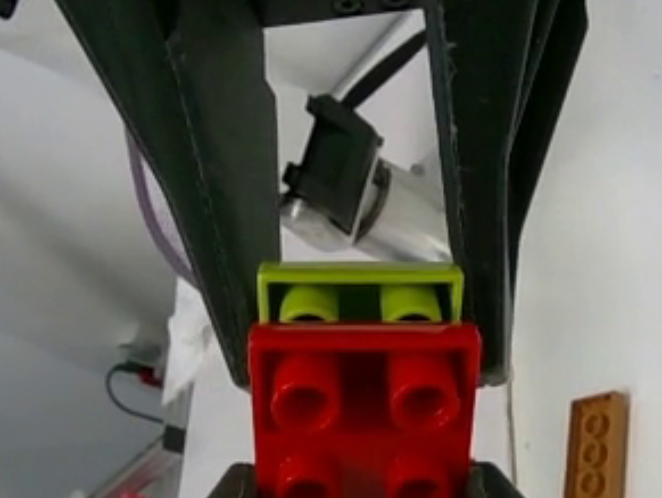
Query: Could you check which is nearer to the camera, the surface at (449,342) or the surface at (103,408)?
Result: The surface at (449,342).
Query: Say the depth of the surface at (174,453).
Result: 0.980 meters.
Query: Range to the surface at (458,453)?
Result: 0.127 meters.
Query: Give the depth of the surface at (151,60) relative to the camera.
Result: 0.133 meters.
Query: Estimate the distance between the camera and the surface at (80,30).
Result: 0.133 meters.
